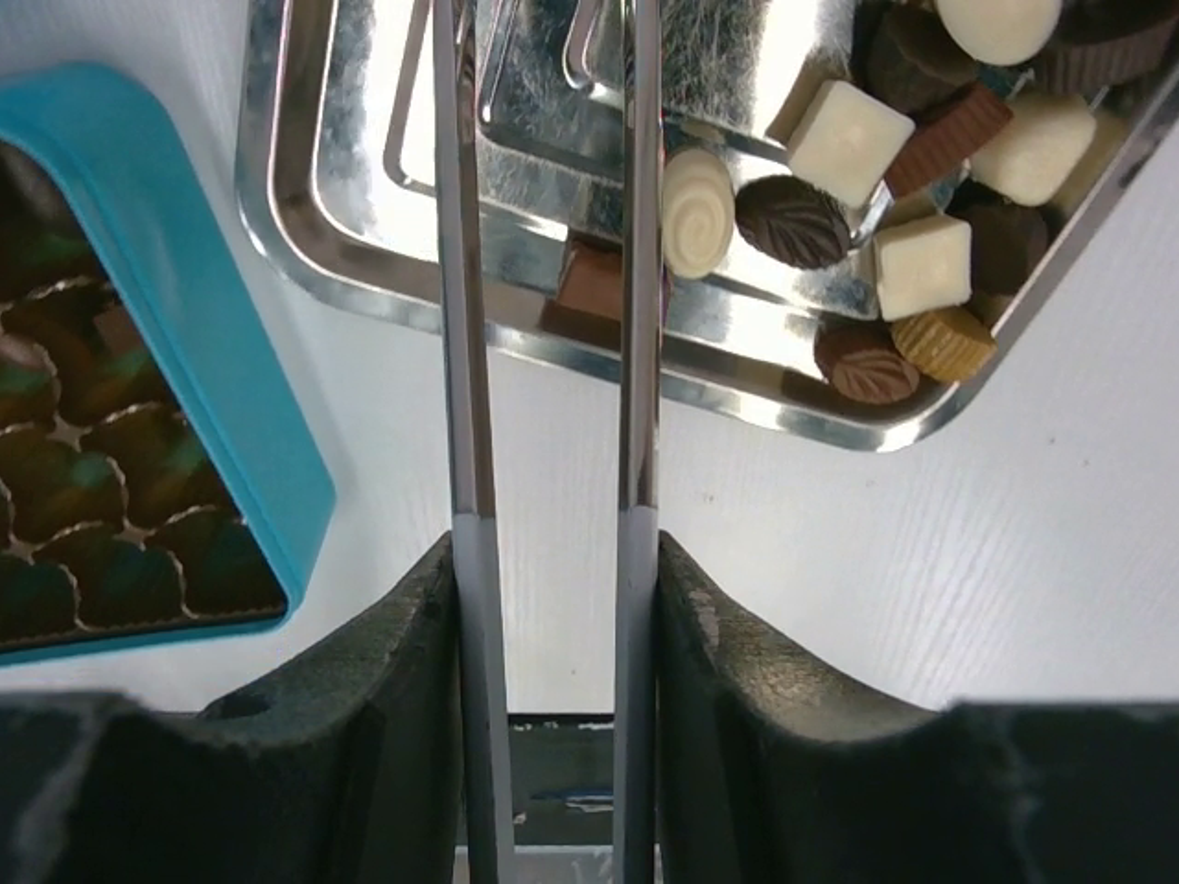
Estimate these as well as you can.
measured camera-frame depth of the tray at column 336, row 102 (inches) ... 9
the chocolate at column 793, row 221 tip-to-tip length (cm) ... 4
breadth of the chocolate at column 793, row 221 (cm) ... 2
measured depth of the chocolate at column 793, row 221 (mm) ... 241
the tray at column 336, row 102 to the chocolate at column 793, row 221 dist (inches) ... 6
